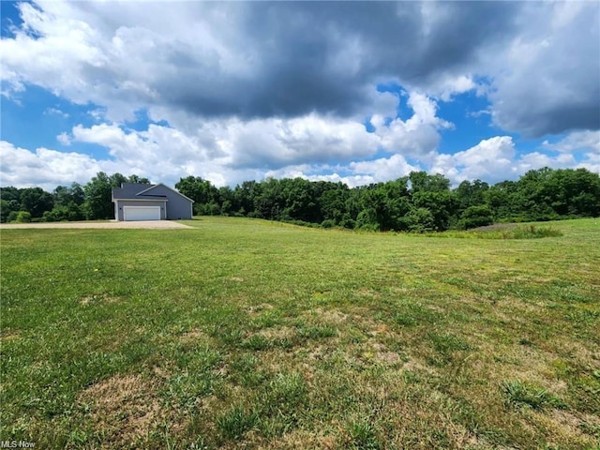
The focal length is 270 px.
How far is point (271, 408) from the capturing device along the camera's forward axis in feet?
7.74

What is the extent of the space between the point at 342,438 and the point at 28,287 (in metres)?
6.94

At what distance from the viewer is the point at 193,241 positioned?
1442cm

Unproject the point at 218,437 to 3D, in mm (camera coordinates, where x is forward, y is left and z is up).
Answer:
(2076, 614, -1607)

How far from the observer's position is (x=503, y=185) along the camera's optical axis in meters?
73.8

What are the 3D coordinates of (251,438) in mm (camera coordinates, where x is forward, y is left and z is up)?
(2078, 366, -1616)

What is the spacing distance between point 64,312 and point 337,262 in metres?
6.60

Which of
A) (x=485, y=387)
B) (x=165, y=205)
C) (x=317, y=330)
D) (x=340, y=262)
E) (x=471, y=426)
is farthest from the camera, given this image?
(x=165, y=205)

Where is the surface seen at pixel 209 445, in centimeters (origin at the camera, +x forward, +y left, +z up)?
(201, 66, -162)

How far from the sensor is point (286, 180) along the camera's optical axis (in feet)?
256

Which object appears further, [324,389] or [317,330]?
[317,330]

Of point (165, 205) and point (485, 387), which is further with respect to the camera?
point (165, 205)

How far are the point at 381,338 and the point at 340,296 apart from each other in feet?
5.48

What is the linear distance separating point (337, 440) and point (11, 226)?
33952 mm

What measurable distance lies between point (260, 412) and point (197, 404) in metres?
0.58

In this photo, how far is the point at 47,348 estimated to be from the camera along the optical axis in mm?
3270

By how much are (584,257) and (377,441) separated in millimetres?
10594

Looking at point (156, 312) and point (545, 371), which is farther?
point (156, 312)

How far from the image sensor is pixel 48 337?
3541mm

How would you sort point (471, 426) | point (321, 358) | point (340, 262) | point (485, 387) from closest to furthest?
point (471, 426)
point (485, 387)
point (321, 358)
point (340, 262)

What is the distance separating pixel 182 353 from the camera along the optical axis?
3170 millimetres

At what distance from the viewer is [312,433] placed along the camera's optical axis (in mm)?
2127

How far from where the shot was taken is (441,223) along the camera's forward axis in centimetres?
5303
